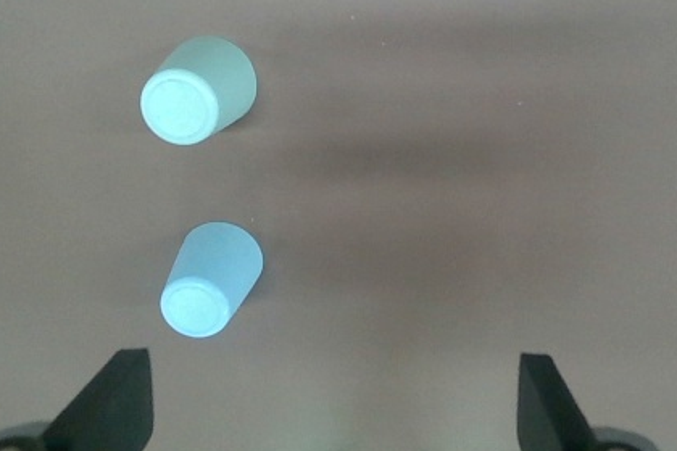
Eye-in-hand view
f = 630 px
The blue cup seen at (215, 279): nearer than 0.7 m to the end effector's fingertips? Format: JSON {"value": true}
